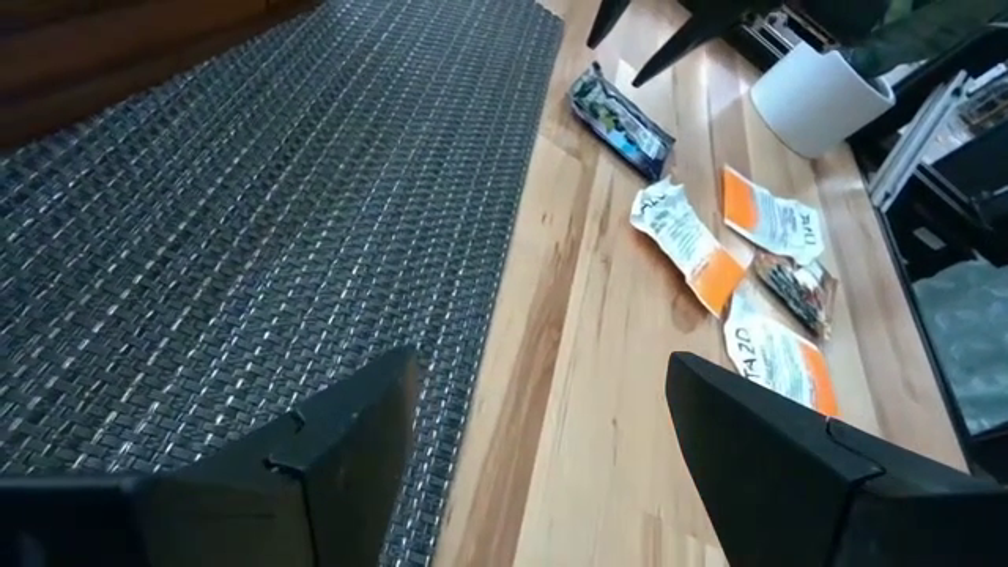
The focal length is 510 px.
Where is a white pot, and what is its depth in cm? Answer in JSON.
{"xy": [813, 96], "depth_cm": 43.4}
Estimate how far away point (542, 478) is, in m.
0.169
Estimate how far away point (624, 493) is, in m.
0.183
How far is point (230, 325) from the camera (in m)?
0.143
